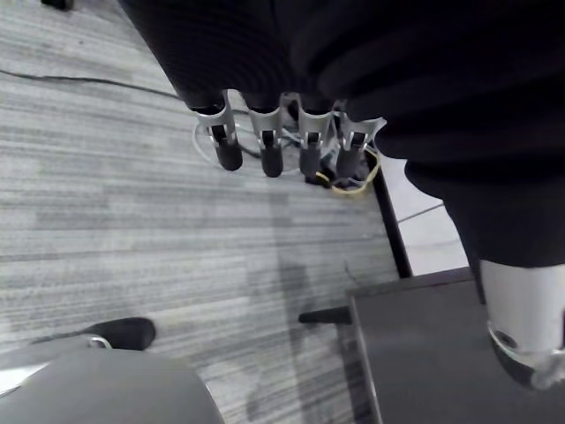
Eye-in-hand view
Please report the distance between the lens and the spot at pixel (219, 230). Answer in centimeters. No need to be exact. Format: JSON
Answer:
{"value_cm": 68}
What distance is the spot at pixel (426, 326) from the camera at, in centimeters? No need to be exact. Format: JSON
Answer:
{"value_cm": 41}
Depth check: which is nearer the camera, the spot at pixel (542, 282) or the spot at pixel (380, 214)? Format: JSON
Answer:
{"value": "spot at pixel (542, 282)"}
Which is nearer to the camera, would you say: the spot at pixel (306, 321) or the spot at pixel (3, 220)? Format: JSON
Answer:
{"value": "spot at pixel (3, 220)"}
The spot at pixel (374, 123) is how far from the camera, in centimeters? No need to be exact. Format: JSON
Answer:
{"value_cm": 15}
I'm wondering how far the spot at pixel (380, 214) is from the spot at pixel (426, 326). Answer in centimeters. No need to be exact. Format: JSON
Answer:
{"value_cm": 64}
